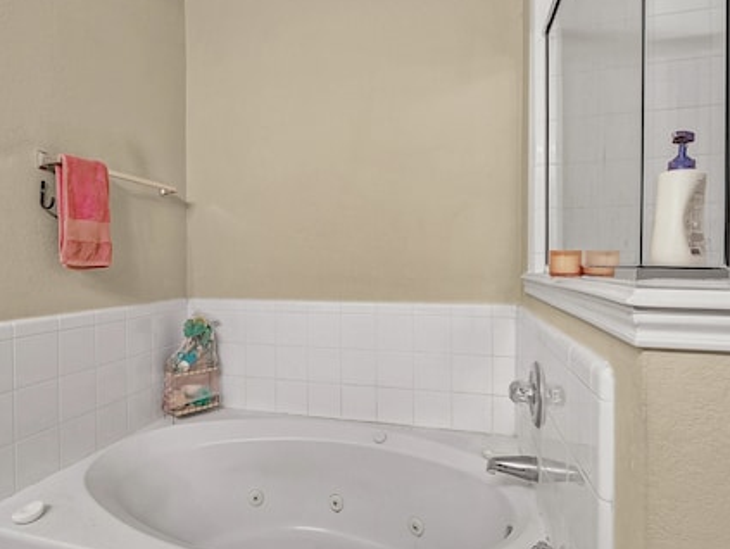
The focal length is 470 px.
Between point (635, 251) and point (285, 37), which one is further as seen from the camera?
point (285, 37)

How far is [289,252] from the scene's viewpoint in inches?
77.0

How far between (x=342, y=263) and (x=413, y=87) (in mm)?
741

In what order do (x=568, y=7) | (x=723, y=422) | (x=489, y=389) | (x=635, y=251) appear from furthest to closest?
(x=489, y=389), (x=568, y=7), (x=635, y=251), (x=723, y=422)

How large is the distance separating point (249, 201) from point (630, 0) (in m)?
1.46

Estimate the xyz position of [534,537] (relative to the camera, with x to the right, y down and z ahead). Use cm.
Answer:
(37, 59, 112)

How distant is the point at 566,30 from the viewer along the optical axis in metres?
1.42

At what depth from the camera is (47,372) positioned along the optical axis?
50.6 inches

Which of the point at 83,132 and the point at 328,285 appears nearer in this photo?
the point at 83,132

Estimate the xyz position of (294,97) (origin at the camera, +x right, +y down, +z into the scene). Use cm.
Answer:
(-31, -75, 193)

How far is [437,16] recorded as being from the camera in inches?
71.4

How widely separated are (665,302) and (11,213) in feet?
4.80

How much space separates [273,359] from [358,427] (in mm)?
456

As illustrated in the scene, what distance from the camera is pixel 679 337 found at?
1.86 feet

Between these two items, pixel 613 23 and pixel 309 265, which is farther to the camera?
pixel 309 265

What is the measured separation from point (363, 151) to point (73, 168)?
1049mm

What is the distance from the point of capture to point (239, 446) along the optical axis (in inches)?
69.0

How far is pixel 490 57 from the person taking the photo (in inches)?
70.2

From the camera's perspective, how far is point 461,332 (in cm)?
182

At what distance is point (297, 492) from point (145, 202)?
1259mm

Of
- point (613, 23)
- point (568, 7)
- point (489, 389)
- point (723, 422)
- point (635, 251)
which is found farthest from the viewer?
point (489, 389)

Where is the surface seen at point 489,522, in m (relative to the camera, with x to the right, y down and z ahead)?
(0.34, 0.71, 1.41)

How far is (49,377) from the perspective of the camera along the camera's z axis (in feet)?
4.24
